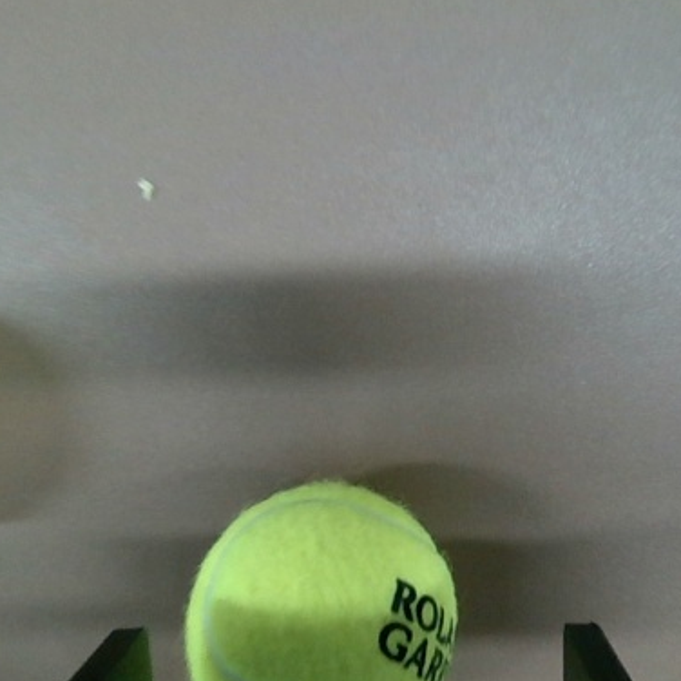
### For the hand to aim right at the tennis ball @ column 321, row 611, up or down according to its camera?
Up

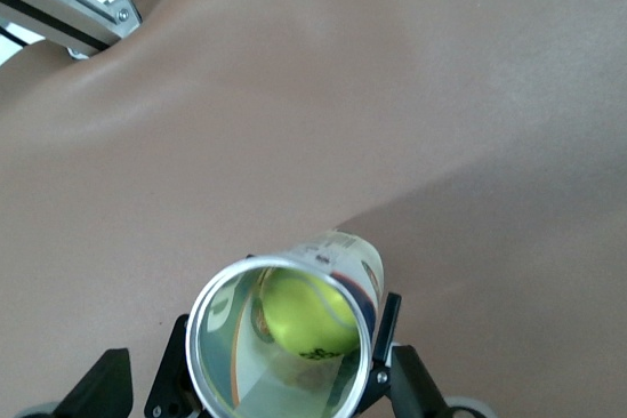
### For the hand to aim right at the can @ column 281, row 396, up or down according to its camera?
Down

